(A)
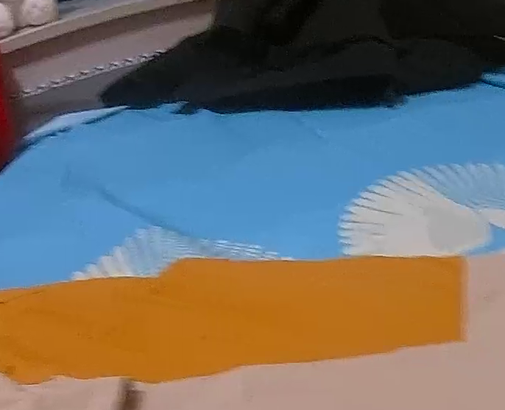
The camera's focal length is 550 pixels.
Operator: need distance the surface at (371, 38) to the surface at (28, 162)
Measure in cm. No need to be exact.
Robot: About 49 cm, straight-line.
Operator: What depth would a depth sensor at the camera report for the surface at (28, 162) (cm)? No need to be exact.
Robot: Estimated at 72 cm.
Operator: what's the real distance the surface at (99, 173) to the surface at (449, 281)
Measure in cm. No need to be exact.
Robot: Estimated: 45 cm.
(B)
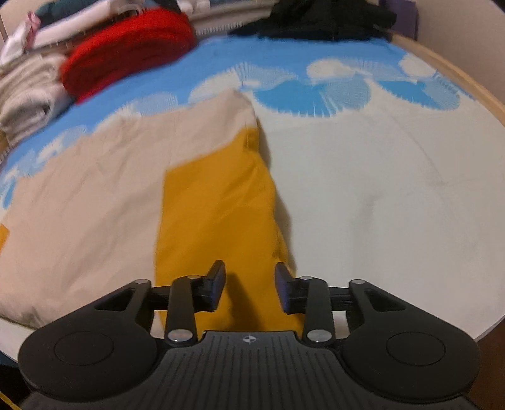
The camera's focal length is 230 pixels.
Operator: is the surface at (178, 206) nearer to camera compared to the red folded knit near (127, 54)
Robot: Yes.
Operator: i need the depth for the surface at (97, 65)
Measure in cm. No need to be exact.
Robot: It's roughly 63 cm from the lens.
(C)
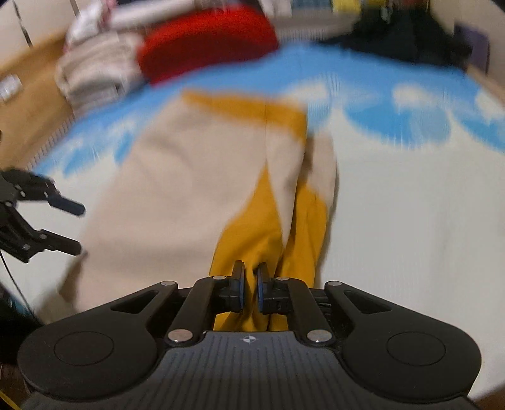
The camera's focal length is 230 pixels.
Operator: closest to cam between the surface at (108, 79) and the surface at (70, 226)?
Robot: That would be the surface at (70, 226).
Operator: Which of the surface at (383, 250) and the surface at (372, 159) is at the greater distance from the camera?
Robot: It's the surface at (372, 159).
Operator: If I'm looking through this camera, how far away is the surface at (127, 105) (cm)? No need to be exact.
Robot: Close to 81 cm.
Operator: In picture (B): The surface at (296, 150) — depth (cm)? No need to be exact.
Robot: That's 32 cm.
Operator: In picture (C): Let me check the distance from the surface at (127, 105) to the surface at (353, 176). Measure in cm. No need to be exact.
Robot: Just about 92 cm.
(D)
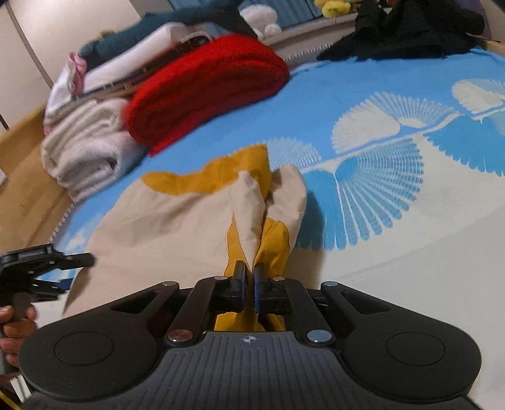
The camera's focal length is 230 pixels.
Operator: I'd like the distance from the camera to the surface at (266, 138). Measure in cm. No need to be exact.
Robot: The camera is 47 cm from the surface at (266, 138).
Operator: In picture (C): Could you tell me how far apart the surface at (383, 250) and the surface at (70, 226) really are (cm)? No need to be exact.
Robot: ~55 cm
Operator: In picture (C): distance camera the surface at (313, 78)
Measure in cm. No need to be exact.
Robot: About 57 cm from the camera.
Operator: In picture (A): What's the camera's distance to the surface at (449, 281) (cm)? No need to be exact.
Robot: 35 cm, roughly.
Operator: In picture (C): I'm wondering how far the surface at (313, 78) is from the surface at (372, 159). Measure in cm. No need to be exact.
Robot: About 38 cm.
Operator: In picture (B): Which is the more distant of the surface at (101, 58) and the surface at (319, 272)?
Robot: The surface at (101, 58) is further away.
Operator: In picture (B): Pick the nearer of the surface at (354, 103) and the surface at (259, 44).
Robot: It's the surface at (354, 103).
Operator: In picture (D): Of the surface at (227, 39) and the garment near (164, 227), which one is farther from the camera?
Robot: The more distant is the surface at (227, 39).
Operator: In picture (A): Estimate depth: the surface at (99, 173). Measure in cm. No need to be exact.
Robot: Estimated at 65 cm.
